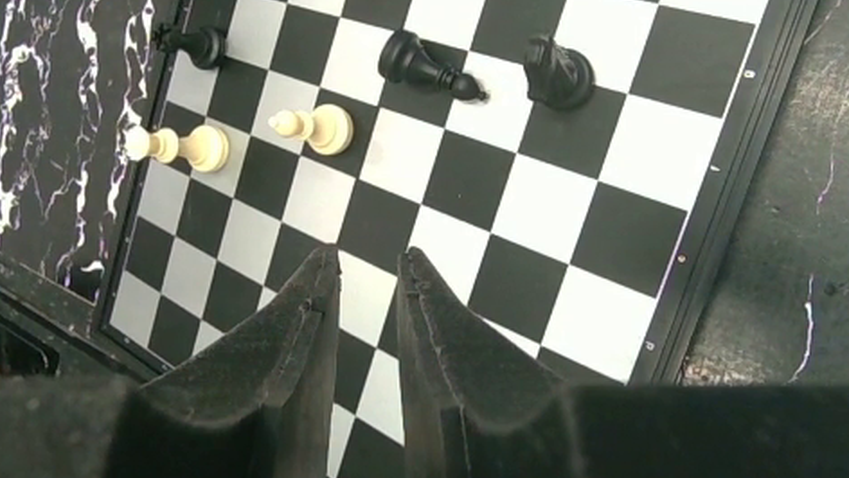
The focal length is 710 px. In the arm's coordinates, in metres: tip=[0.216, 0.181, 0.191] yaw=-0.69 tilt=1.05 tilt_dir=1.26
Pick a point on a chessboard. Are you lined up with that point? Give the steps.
Chessboard: pixel (578, 225)
Spot straight below the gripper: (583, 246)
Offset right in the picture ≈ -0.003 m
Offset up in the picture ≈ 0.008 m
Picture right, in the arm's axes = (cos(yaw), sin(yaw)) = (cos(-0.69), sin(-0.69)) = (0.771, -0.637)
Picture up, in the arm's axes = (-sin(yaw), cos(yaw)) = (0.637, 0.771)
Move = offset right × picture right + offset up × picture up = -0.003 × (0.771, -0.637) + 0.008 × (0.637, 0.771) = (0.003, 0.008) m
New position = tip + move = (0.216, 0.181) + (0.003, 0.008) = (0.219, 0.189) m
Length of the move = √(0.003² + 0.008²) = 0.009 m
Lined up (within 0.02 m)? 0.009 < 0.02, so yes
